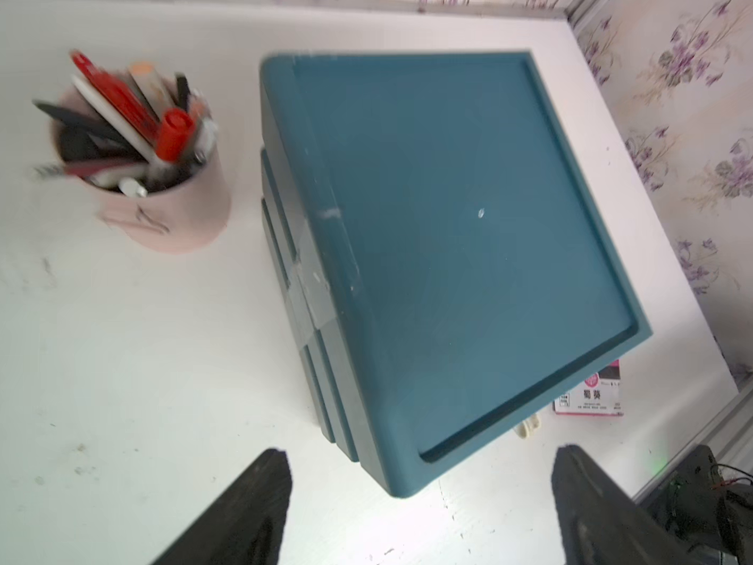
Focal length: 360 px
- What's the range from the camera to the pen cup seen at (169, 212)? (in metres)
- 0.265 meters
- How far to the side of the end effector does the pen cup seen at (169, 212) lie? (in metres)
- Left 0.189 meters
